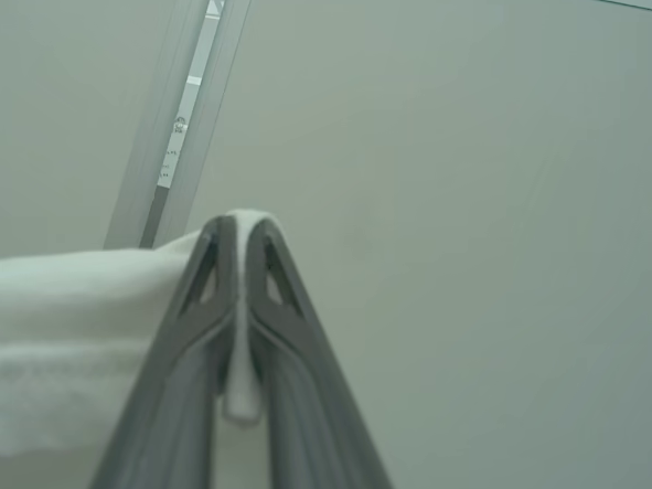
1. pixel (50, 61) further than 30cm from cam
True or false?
True.
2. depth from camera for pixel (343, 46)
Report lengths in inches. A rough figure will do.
Close to 21in.
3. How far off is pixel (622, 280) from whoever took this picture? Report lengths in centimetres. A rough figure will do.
Close to 55cm.
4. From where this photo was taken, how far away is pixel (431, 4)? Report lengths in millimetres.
550mm from the camera.
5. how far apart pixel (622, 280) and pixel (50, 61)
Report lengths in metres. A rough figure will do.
Around 0.60m.
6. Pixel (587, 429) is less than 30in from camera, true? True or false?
True.
